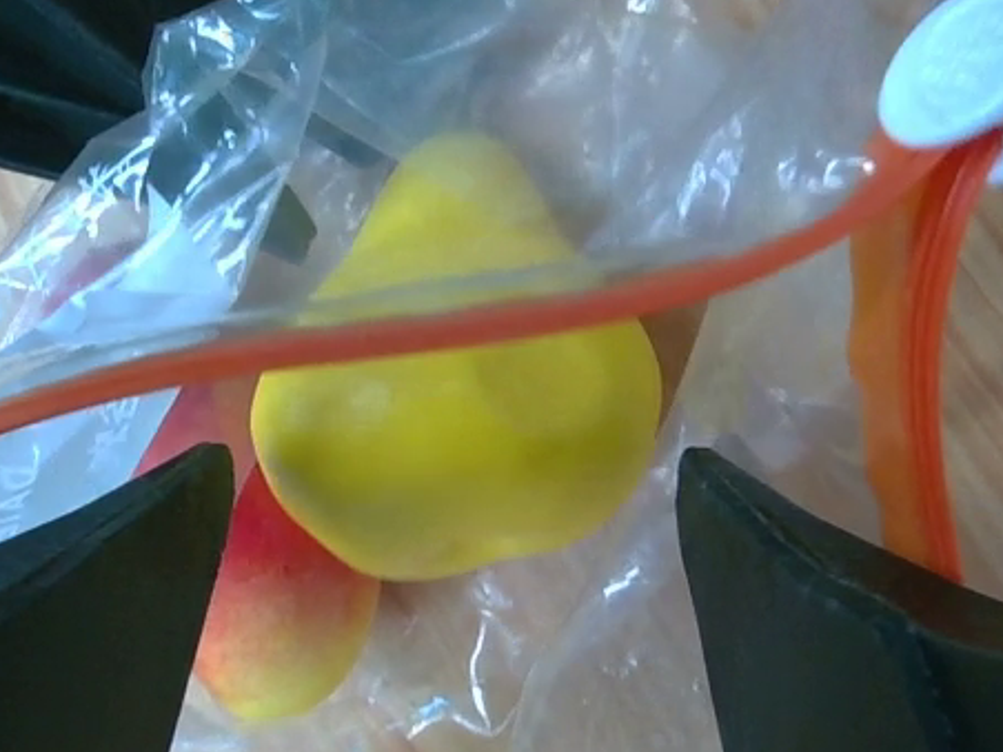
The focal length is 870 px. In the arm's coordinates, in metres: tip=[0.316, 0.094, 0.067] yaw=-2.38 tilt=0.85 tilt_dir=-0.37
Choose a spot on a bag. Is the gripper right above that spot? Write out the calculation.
Bag: pixel (700, 194)
Spot straight below the gripper: (451, 469)
Gap right in the picture ≈ 0.031 m
Gap up in the picture ≈ 0.050 m
Picture right, in the arm's axes = (cos(yaw), sin(yaw)) = (cos(-2.38), sin(-2.38)) = (-0.724, -0.690)
Picture up, in the arm's axes = (-sin(yaw), cos(yaw)) = (0.690, -0.724)
Move = gap right × picture right + gap up × picture up = 0.031 × (-0.724, -0.690) + 0.050 × (0.690, -0.724) = (0.012, -0.058) m
New position = tip + move = (0.316, 0.094) + (0.012, -0.058) = (0.328, 0.036) m
Distance to move = √(0.012² + (-0.058)²) = 0.059 m
Lined up (within 0.02 m)? 0.059 ≥ 0.02, so no
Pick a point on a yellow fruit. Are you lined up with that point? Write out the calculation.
Yellow fruit: pixel (442, 462)
Spot straight below the gripper: (451, 469)
Gap right in the picture ≈ 0.000 m
Gap up in the picture ≈ 0.001 m
Picture right, in the arm's axes = (cos(yaw), sin(yaw)) = (cos(-2.38), sin(-2.38)) = (-0.724, -0.690)
Picture up, in the arm's axes = (-sin(yaw), cos(yaw)) = (0.690, -0.724)
Move = gap right × picture right + gap up × picture up = 0.000 × (-0.724, -0.690) + 0.001 × (0.690, -0.724) = (0.001, -0.001) m
New position = tip + move = (0.316, 0.094) + (0.001, -0.001) = (0.317, 0.093) m
Distance to move = √(0.001² + (-0.001)²) = 0.001 m
Lined up (within 0.02 m)? 0.001 < 0.02, so yes
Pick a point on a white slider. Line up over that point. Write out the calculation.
White slider: pixel (999, 56)
Spot straight below the gripper: (451, 469)
Gap right in the picture ≈ 0.078 m
Gap up in the picture ≈ 0.061 m
Picture right, in the arm's axes = (cos(yaw), sin(yaw)) = (cos(-2.38), sin(-2.38)) = (-0.724, -0.690)
Picture up, in the arm's axes = (-sin(yaw), cos(yaw)) = (0.690, -0.724)
Move = gap right × picture right + gap up × picture up = 0.078 × (-0.724, -0.690) + 0.061 × (0.690, -0.724) = (-0.014, -0.098) m
New position = tip + move = (0.316, 0.094) + (-0.014, -0.098) = (0.302, -0.004) m
Distance to move = √((-0.014)² + (-0.098)²) = 0.099 m
Lined up before the move (within 0.02 m)? 0.099 ≥ 0.02, so no
